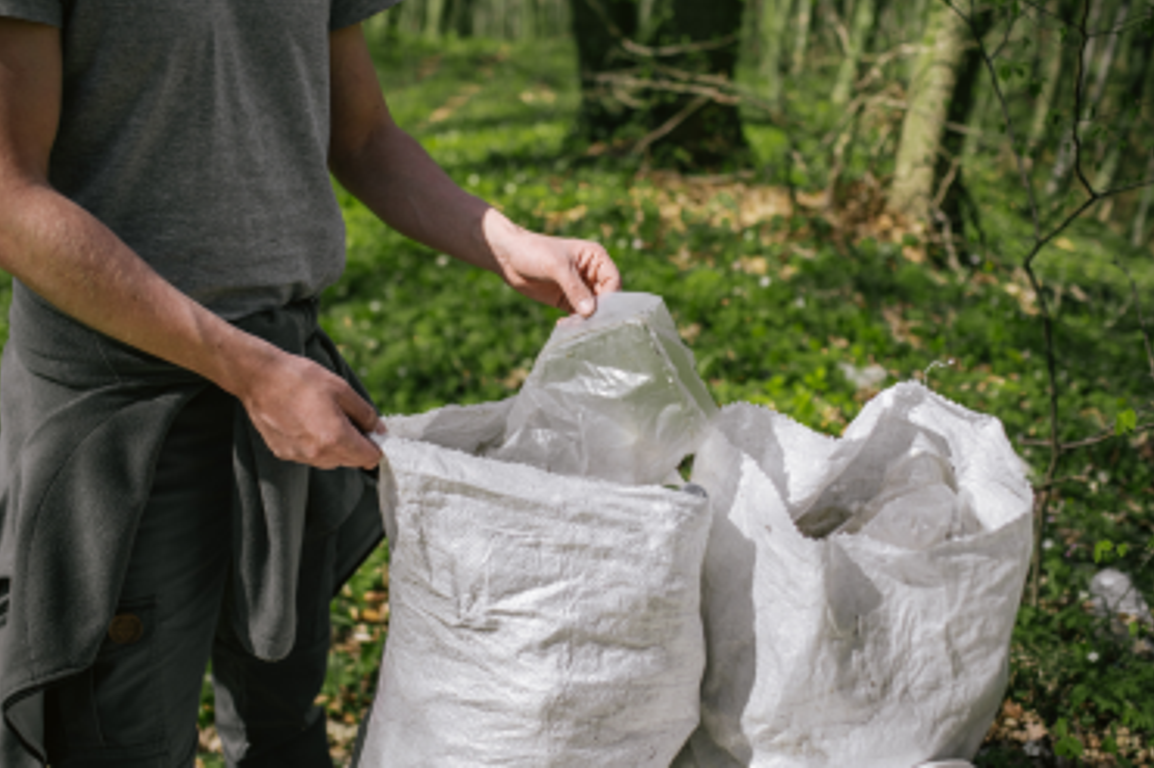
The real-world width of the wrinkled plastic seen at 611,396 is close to 21.0 centimetres.
